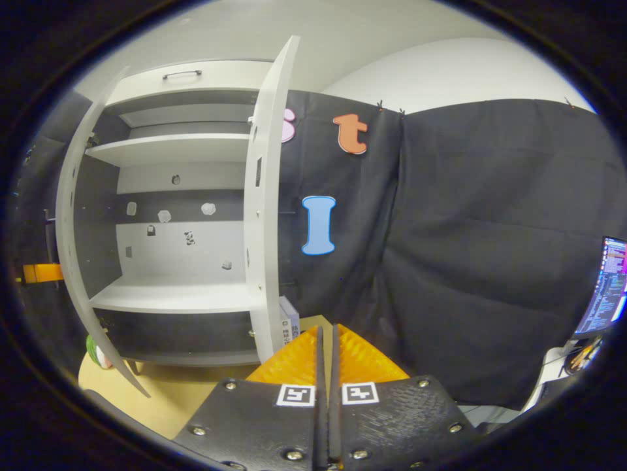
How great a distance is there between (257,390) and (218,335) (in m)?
0.623

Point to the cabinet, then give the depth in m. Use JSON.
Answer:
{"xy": [180, 216], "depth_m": 0.604}

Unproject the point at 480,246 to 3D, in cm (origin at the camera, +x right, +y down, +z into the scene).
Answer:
(70.2, 5.0, 68.2)

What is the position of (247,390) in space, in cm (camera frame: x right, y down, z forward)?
(-2.9, 7.2, 6.1)

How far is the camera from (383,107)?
1.055 m

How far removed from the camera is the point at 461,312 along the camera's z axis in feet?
2.403

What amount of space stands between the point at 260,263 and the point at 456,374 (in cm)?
116.8

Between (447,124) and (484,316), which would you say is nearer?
(484,316)

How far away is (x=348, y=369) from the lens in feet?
0.274

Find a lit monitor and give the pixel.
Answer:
(614,284)

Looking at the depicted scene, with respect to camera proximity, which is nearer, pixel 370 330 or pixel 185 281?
pixel 185 281

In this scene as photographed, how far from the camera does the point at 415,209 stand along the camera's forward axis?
3.263ft

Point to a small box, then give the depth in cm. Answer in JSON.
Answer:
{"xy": [290, 319], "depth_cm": 55.8}

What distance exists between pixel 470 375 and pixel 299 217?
1261 millimetres

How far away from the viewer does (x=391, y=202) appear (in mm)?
1118

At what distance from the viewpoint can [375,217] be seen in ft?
3.549

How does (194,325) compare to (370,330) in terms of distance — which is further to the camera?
(370,330)

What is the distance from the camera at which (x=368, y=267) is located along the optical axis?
114.9 cm

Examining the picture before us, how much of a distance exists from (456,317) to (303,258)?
2.692 ft

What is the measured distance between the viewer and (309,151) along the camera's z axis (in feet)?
3.034
